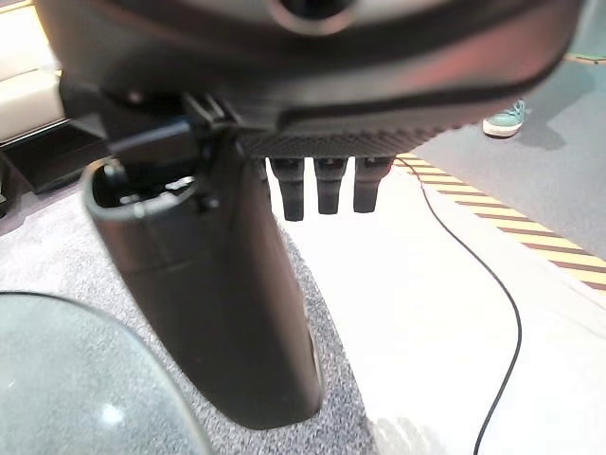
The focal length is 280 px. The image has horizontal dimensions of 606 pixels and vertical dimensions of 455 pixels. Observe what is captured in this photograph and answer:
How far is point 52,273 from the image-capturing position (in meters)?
0.730

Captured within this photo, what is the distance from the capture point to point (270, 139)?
6.3 cm

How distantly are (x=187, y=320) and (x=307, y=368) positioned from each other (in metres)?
0.041

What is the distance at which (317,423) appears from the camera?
37.6 centimetres

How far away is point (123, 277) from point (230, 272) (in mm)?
21

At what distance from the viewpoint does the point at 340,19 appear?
42 millimetres

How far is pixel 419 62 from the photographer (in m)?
0.047

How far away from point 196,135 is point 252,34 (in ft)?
0.067

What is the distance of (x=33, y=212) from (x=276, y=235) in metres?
1.315

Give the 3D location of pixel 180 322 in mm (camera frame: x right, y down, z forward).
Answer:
(-27, 19, 61)

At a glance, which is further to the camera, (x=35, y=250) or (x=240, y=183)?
(x=35, y=250)

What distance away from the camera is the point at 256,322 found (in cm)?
6.8

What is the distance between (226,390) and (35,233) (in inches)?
46.02

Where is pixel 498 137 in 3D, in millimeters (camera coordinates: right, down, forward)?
(592, -295, 868)

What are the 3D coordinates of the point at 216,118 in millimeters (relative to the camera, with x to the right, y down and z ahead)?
(-17, -23, 55)

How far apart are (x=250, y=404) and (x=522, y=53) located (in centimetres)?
9.5

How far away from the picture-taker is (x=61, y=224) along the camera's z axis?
2.962 feet

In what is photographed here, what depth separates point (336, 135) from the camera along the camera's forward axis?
6.2 cm

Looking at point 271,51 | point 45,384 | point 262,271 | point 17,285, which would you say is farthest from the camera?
point 17,285

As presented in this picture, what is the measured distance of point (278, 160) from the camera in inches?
4.36

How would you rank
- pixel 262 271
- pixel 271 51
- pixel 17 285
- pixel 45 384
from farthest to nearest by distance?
1. pixel 17 285
2. pixel 45 384
3. pixel 262 271
4. pixel 271 51

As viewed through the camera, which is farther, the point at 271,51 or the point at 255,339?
the point at 255,339

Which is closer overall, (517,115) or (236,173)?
(236,173)
